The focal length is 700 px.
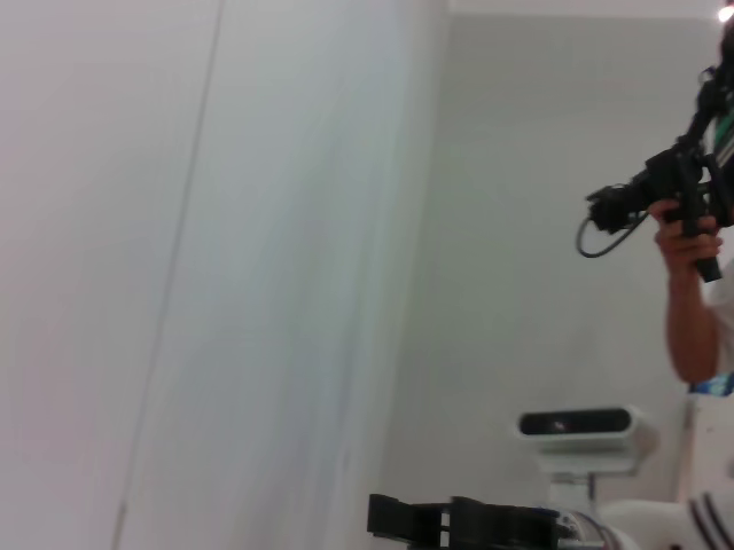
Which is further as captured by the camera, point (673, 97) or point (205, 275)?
point (673, 97)

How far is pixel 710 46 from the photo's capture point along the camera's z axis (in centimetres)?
176.8

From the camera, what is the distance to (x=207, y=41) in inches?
27.24

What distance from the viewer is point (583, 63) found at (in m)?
1.818

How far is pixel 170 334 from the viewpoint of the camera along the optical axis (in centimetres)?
69.7

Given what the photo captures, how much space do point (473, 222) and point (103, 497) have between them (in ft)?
4.367

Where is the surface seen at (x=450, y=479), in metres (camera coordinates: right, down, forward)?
(0.221, 0.497, 1.727)

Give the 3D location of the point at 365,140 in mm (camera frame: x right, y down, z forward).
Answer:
(9, -244, 1233)

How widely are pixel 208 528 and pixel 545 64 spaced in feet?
4.820

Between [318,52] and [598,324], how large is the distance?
42.36 inches

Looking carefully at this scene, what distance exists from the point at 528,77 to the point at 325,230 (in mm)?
1003

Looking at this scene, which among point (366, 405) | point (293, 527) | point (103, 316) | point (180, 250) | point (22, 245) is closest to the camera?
point (22, 245)

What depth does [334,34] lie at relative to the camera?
1.020 m

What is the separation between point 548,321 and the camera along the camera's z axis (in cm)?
174.1

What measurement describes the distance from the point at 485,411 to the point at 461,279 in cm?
33.9

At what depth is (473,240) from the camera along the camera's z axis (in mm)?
1802

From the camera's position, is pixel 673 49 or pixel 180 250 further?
pixel 673 49

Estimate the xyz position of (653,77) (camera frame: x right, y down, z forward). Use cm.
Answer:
(74.0, -50.9, 178.3)

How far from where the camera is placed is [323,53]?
3.242ft

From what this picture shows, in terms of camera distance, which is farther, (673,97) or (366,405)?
(673,97)

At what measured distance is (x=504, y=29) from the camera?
1865 mm

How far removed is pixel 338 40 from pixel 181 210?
47.6 cm

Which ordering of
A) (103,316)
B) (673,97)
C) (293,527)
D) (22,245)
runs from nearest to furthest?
1. (22,245)
2. (103,316)
3. (293,527)
4. (673,97)
